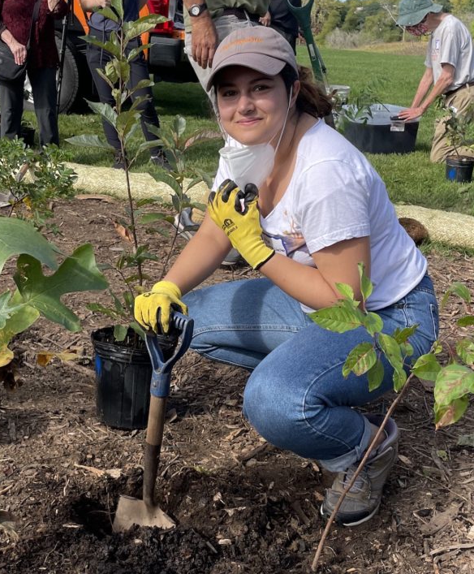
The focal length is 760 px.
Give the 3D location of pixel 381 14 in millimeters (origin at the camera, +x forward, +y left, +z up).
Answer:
(46938, -8888, 16726)

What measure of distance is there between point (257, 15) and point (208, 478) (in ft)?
8.05

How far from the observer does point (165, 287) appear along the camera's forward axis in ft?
7.09

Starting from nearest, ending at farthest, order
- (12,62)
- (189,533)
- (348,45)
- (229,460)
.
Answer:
(189,533) → (229,460) → (12,62) → (348,45)

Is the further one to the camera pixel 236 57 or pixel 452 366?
pixel 236 57

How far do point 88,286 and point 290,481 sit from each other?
4.72 feet

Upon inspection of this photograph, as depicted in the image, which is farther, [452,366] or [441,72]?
[441,72]

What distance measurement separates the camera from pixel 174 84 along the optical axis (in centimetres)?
1191

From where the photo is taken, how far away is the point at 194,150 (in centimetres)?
659

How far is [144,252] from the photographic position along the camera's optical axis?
8.29 feet

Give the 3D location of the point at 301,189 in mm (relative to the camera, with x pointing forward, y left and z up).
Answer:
(2047, -173, 262)

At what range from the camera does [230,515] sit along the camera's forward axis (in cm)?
207

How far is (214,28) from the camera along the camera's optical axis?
3.61m

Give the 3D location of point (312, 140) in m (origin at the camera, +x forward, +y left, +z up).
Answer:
(2.10, -0.21, 0.40)

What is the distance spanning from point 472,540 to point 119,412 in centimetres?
112

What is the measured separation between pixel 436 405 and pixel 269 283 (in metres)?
1.32

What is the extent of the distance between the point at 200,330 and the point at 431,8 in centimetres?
516

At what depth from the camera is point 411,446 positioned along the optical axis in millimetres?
2531

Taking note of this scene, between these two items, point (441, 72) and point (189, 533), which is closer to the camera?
point (189, 533)

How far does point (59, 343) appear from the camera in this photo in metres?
3.01

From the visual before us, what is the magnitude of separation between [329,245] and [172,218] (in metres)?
0.67

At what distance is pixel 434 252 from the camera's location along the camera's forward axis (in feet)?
14.4

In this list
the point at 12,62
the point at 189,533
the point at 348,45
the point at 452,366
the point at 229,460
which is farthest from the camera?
the point at 348,45
